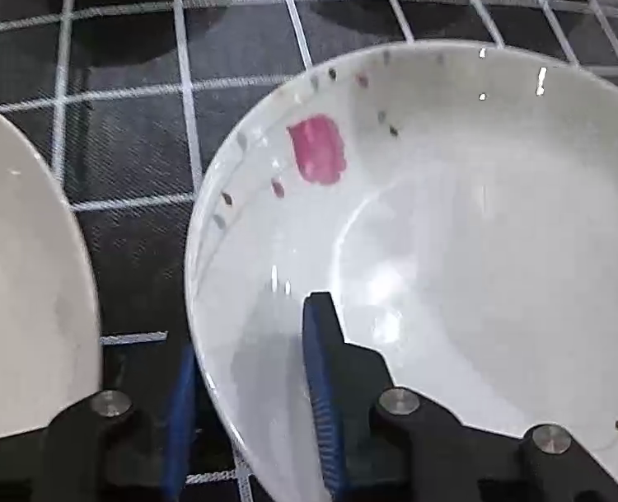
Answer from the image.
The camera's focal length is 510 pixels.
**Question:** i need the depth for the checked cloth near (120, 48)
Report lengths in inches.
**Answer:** The camera is 7.2 inches from the checked cloth near (120, 48).

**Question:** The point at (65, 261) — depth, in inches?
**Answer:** Approximately 5.1 inches.

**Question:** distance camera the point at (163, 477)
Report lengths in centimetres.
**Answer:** 6.9 centimetres or so.

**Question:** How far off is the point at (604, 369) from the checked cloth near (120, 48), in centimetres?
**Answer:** Approximately 22.1 centimetres.

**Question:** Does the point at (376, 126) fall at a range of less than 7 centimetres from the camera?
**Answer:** Nope

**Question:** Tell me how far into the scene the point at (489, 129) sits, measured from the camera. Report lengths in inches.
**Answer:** The point at (489, 129) sits about 6.8 inches away.

